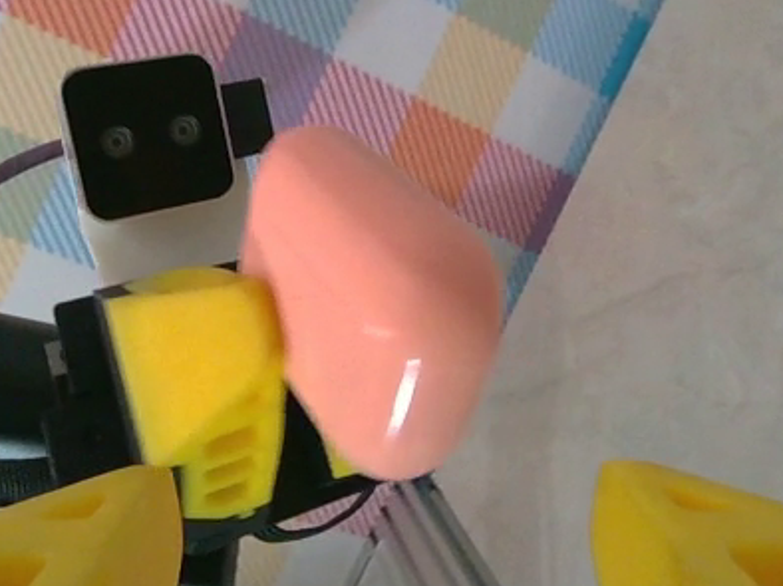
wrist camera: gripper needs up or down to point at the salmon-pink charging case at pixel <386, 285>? up
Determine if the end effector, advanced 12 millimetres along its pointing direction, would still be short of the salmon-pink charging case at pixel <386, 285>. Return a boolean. True
